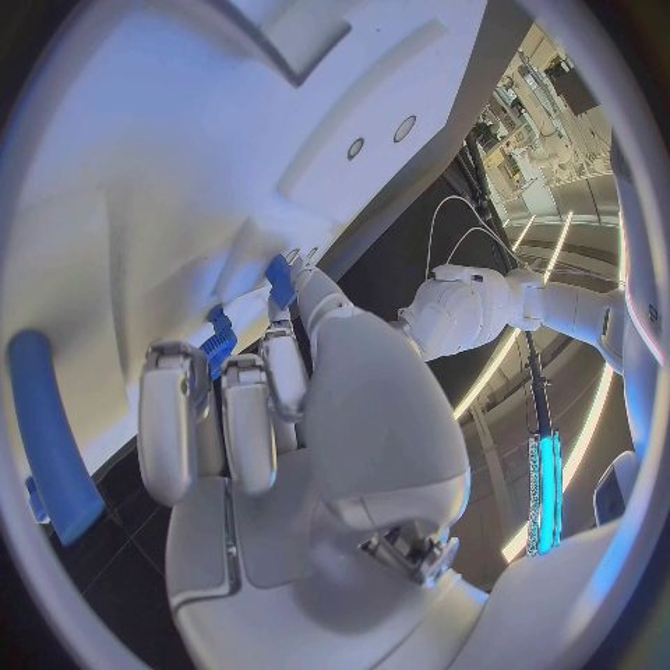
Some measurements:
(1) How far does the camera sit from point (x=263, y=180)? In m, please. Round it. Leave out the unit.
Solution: 0.07
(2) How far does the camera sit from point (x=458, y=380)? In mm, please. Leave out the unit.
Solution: 1090
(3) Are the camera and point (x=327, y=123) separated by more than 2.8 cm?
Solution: Yes
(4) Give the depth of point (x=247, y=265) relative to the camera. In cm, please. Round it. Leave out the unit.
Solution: 11
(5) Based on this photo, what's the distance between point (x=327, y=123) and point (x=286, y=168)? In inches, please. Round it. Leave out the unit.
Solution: 1
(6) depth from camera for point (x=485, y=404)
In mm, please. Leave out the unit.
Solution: 2618
